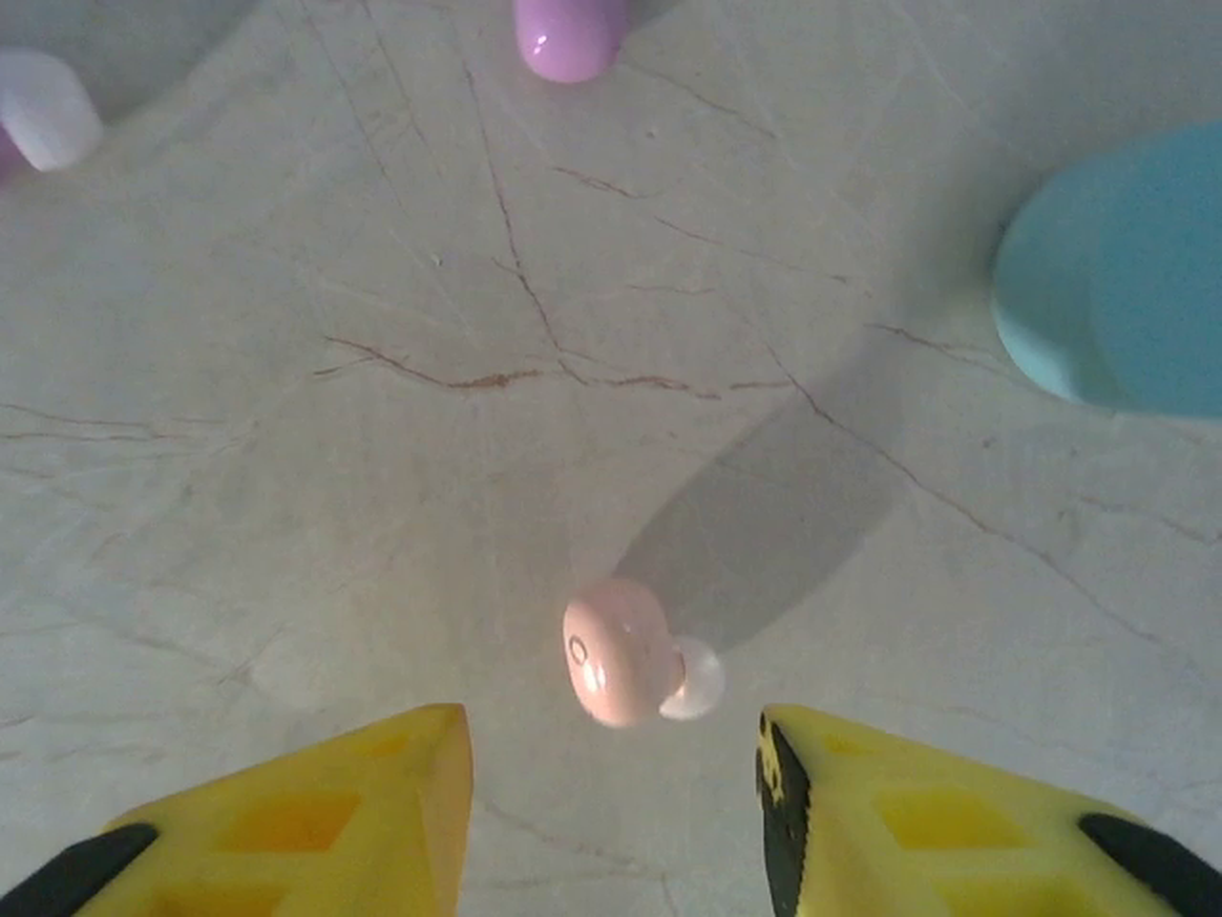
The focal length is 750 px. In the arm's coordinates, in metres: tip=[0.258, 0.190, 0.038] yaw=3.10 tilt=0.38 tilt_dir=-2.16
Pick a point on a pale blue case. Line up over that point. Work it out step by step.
Pale blue case: at (1127, 268)
Going straight down, the gripper lands at: (590, 687)
Gap right in the picture ≈ 0.068 m
Gap up in the picture ≈ 0.058 m
Picture right, in the arm's axes = (cos(yaw), sin(yaw)) = (cos(3.10), sin(3.10)) = (-0.999, 0.042)
Picture up, in the arm's axes = (-sin(yaw), cos(yaw)) = (-0.042, -0.999)
Move = gap right × picture right + gap up × picture up = 0.068 × (-0.999, 0.042) + 0.058 × (-0.042, -0.999) = (-0.070, -0.055) m
Target = tip + move = (0.258, 0.190) + (-0.070, -0.055) = (0.188, 0.135) m
Distance to move = √((-0.070)² + (-0.055)²) = 0.089 m
Lined up already (within 0.02 m)? 0.089 ≥ 0.02, so no
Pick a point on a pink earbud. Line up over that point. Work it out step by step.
Pink earbud: at (621, 656)
Going straight down, the gripper lands at: (590, 687)
Gap right in the picture ≈ 0.004 m
Gap up in the picture ≈ 0.004 m
Picture right, in the arm's axes = (cos(yaw), sin(yaw)) = (cos(3.10), sin(3.10)) = (-0.999, 0.042)
Picture up, in the arm's axes = (-sin(yaw), cos(yaw)) = (-0.042, -0.999)
Move = gap right × picture right + gap up × picture up = 0.004 × (-0.999, 0.042) + 0.004 × (-0.042, -0.999) = (-0.004, -0.004) m
Target = tip + move = (0.258, 0.190) + (-0.004, -0.004) = (0.254, 0.186) m
Distance to move = √((-0.004)² + (-0.004)²) = 0.006 m
Lined up already (within 0.02 m)? 0.006 < 0.02, so yes
